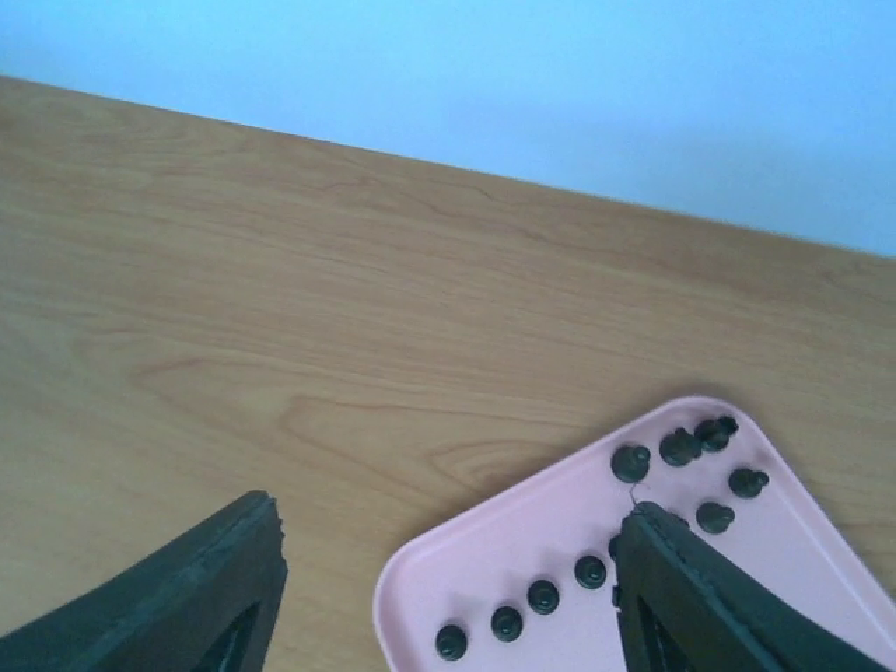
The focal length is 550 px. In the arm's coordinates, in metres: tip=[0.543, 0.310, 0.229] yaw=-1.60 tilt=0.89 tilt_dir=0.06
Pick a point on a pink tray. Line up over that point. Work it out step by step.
Pink tray: at (471, 566)
Where the gripper would land: (498, 570)
Gap right in the picture ~ -0.013 m
Gap up in the picture ~ 0.002 m
Picture right, in the arm's axes = (cos(yaw), sin(yaw)) = (cos(-1.60), sin(-1.60)) = (-0.029, -1.000)
Picture up, in the arm's axes = (-sin(yaw), cos(yaw)) = (1.000, -0.029)
Move = gap right * picture right + gap up * picture up = -0.013 * (-0.029, -1.000) + 0.002 * (1.000, -0.029) = (0.002, 0.013) m
Target = tip + move = (0.543, 0.310) + (0.002, 0.013) = (0.545, 0.323) m
Length of the move = sqrt(0.002**2 + 0.013**2) = 0.013 m
Already lined up (within 0.02 m)? 0.013 < 0.02, so yes
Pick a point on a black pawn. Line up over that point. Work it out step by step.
Black pawn: at (714, 517)
Where the gripper would land: (498, 570)
Gap right in the picture ~ 0.109 m
Gap up in the picture ~ 0.025 m
Picture right, in the arm's axes = (cos(yaw), sin(yaw)) = (cos(-1.60), sin(-1.60)) = (-0.029, -1.000)
Picture up, in the arm's axes = (-sin(yaw), cos(yaw)) = (1.000, -0.029)
Move = gap right * picture right + gap up * picture up = 0.109 * (-0.029, -1.000) + 0.025 * (1.000, -0.029) = (0.022, -0.110) m
Target = tip + move = (0.543, 0.310) + (0.022, -0.110) = (0.565, 0.200) m
Length of the move = sqrt(0.022**2 + (-0.110)**2) = 0.112 m
Already lined up (within 0.02 m)? 0.112 >= 0.02, so no
